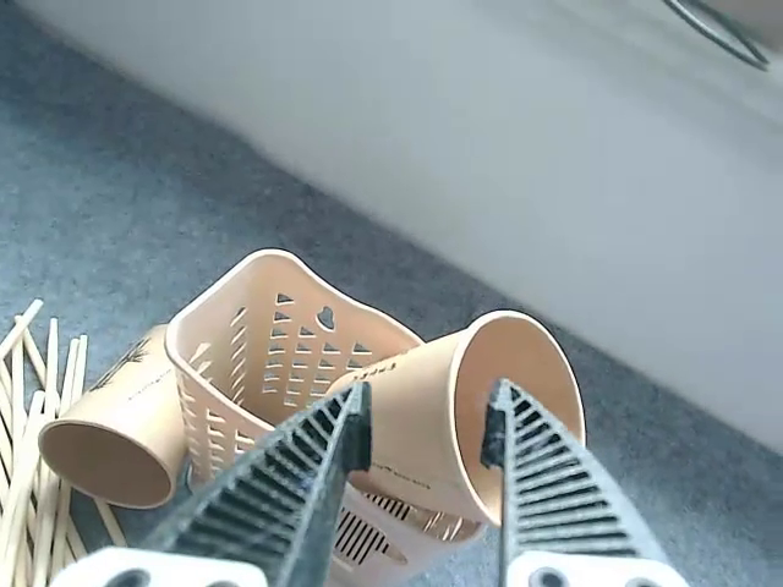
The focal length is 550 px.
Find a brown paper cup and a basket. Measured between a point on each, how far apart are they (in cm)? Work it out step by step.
Brown paper cup: at (115, 446), depth ≈ 33.0 cm
Basket: at (262, 343), depth ≈ 31.0 cm
Gap in the image plane ≈ 11.2 cm
Depth gap = 33.0 - 31.0 = 2.0 cm
Total distance = √(gap in the image plane² + depth gap²) = √(11.2² + 2.0²) = 11.4 cm
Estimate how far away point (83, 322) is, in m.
0.38
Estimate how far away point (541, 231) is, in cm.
45.1
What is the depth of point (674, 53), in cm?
30.9
